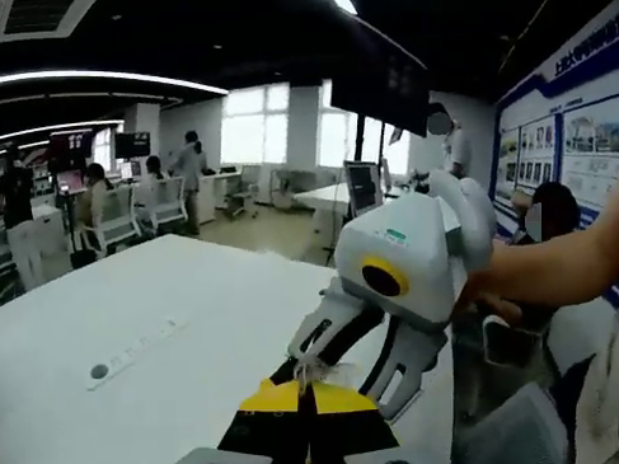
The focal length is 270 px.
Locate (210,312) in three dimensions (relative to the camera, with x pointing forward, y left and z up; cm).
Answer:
(59.5, 23.8, -18.8)

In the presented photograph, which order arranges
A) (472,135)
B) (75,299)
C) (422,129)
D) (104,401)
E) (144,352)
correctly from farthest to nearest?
1. (472,135)
2. (422,129)
3. (75,299)
4. (144,352)
5. (104,401)

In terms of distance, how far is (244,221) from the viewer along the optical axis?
4.444 meters

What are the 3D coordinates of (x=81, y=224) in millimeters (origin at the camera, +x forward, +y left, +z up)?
(2007, 2290, 144)

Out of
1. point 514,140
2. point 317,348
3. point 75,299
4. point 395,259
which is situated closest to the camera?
point 395,259

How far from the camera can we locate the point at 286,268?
86.3 cm

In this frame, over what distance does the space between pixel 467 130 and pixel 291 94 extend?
3.375 meters

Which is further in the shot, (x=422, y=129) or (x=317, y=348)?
(x=422, y=129)

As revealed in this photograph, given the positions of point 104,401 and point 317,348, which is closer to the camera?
point 317,348

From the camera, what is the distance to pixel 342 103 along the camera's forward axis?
0.732 m

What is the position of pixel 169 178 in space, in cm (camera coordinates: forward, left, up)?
(270.0, 155.5, 62.8)

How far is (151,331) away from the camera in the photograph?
19.35 inches

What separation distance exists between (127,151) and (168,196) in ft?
3.391

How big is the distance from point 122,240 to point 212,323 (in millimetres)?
2369

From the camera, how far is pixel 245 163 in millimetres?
5538

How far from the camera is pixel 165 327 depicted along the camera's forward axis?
1.684 feet

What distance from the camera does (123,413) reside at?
27.5cm

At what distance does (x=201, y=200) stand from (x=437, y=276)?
435.9 cm

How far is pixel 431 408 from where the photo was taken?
1.109 ft

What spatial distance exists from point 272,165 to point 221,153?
1.313 metres

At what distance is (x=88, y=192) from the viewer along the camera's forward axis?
1.939m

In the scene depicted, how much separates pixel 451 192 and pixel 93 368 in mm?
607

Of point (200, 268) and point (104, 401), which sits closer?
point (104, 401)
